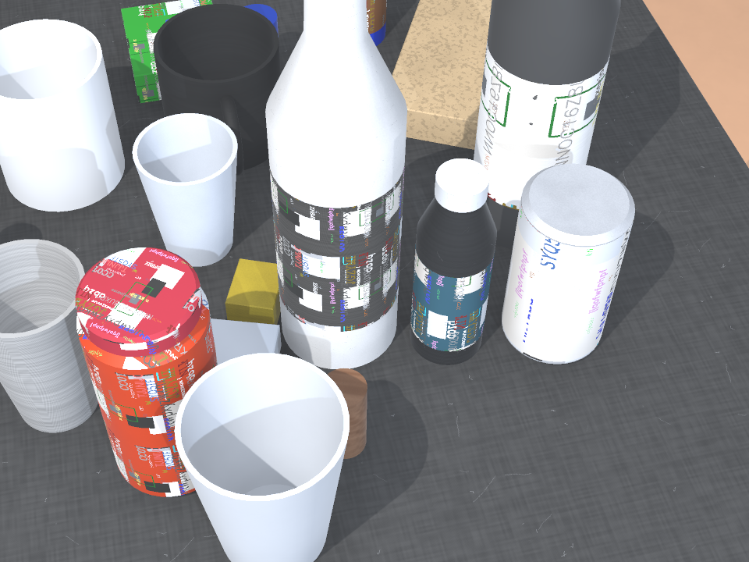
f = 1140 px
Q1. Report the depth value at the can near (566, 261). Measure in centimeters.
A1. Approximately 65.6 centimetres

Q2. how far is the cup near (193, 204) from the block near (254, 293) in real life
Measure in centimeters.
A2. Approximately 6.9 centimetres

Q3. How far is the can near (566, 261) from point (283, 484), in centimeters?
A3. Approximately 21.0 centimetres

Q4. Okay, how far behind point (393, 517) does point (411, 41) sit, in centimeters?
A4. Approximately 23.4 centimetres

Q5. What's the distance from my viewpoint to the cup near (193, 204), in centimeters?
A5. Approximately 72.7 centimetres

